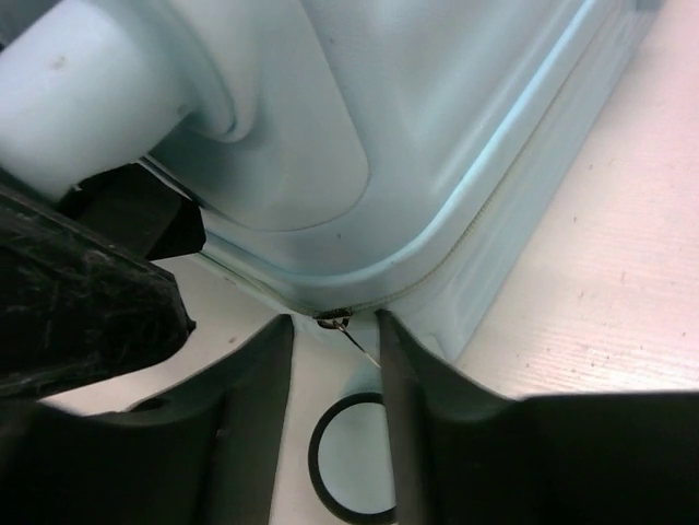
Query: Along the viewing direction, how far away is the spot at (538, 131) in m? Leave out the unit.
Result: 0.183
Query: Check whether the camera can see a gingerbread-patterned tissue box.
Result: No
Query: Distance of the luggage at pixel (415, 130) from the lens in m? Leave out the unit.
Result: 0.109
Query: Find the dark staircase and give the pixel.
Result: No dark staircase visible
Query: Please give distance of the spot at (320, 54) from the spot at (210, 246). In m, please. Leave out the unit.
Result: 0.095
